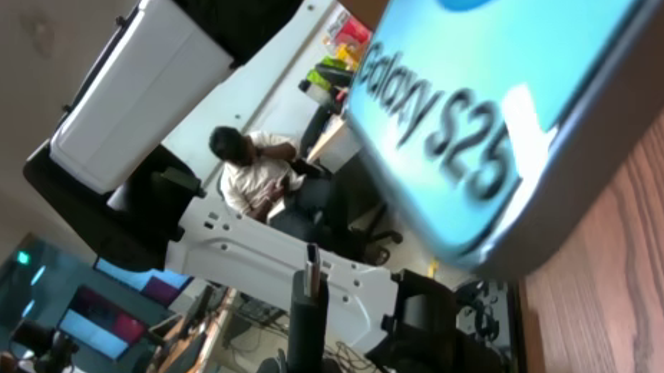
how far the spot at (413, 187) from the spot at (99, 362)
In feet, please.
8
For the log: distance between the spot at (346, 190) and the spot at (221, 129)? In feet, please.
3
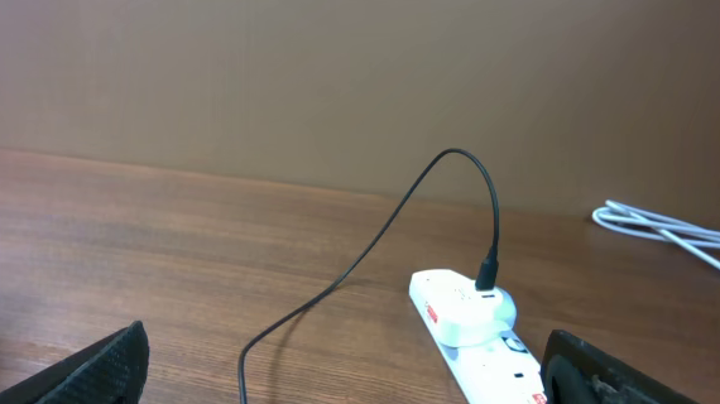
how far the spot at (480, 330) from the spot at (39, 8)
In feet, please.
2
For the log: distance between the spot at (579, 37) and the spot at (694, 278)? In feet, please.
1
